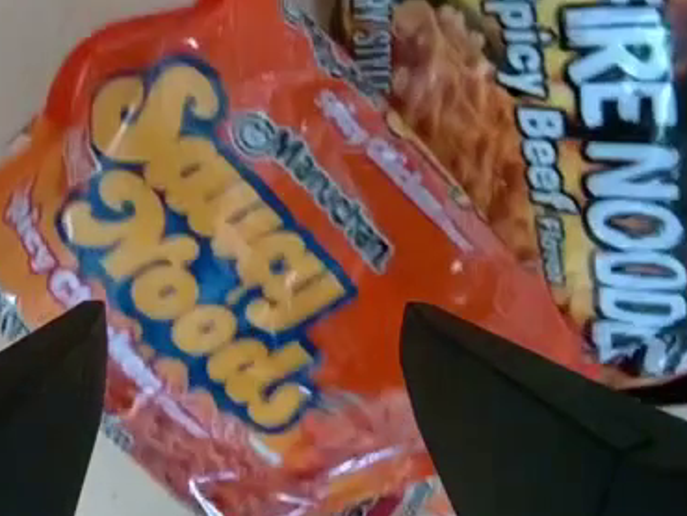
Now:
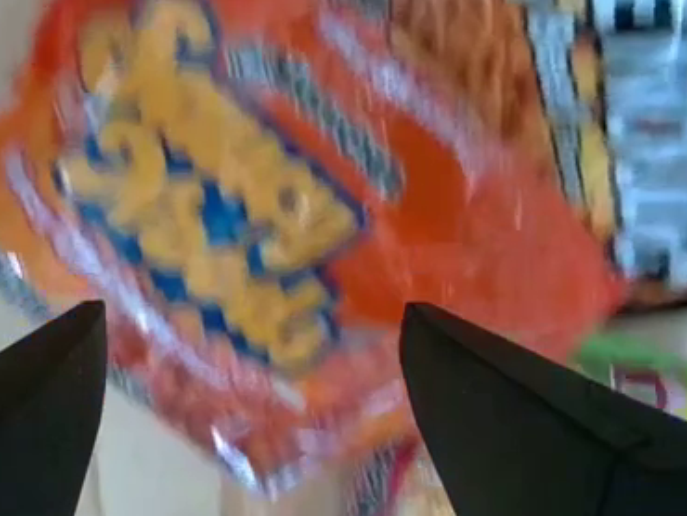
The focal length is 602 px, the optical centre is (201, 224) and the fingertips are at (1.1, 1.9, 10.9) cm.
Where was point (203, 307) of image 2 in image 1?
[188, 360]
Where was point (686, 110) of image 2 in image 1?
[664, 213]
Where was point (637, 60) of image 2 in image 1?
[620, 162]
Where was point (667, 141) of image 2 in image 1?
[645, 241]
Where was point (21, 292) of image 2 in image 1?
[14, 326]
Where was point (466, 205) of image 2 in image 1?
[451, 284]
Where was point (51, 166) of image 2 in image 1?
[55, 210]
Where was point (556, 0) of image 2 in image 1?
[546, 97]
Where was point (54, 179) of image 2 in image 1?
[57, 223]
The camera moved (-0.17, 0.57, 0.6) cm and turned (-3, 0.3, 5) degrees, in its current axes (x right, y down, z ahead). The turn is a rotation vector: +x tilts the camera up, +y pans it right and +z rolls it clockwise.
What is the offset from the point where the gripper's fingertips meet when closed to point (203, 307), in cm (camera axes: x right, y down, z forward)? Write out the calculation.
Match in image 1: (188, 360)
Lens distortion: small
Corrected for the turn = (188, 360) rotated by (3, -0.3, -5) degrees = (195, 328)
Shift in y = 328 - 307 = 21 px
Pixels from centre = 328 - 224 = 104 px
Depth = (focal length * move down - pixels from centre * move ahead) / shift = (602 * 0.57 - 104 * 0.6) / 21 = (343.14 - 62.4) / 21 = 280.74 / 21 = 13.4 cm
Right of the camera = (x - centre x) * depth / focal length = (203 - 201) * 13.4 / 602 = 0.0 cm
Down from the camera = (y - centre y) * depth / focal length = (307 - 224) * 13.4 / 602 = 1.8 cm
Offset = (right, down, depth) - fingertips = (0.0, 1.8, 13.4) - (1.1, 1.9, 10.9) = (-1.1, -0.1, 2.5) cm
If I closed now, would that point be between the fingertips? no
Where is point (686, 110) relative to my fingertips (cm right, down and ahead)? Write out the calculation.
Match in image 1: (664, 213)
Lens distortion: small
Corrected for the turn = (664, 213) rotated by (3, -0.3, -5) degrees = (657, 141)
Shift in y = 141 - 110 = 31 px
Pixels from centre = 141 - 224 = -83 px
Depth = (focal length * move down - pixels from centre * move ahead) / shift = (602 * 0.57 - (-83) * 0.6) / 31 = (343.14 - (-49.8)) / 31 = 392.94 / 31 = 12.7 cm
Right of the camera ~ 10.4 cm
Down from the camera ~ -2.5 cm
Offset = (right, down, depth) - fingertips = (10.4, -2.5, 12.7) - (1.1, 1.9, 10.9) = (9.3, -4.4, 1.8) cm
If I closed now, would that point be between the fingertips? no
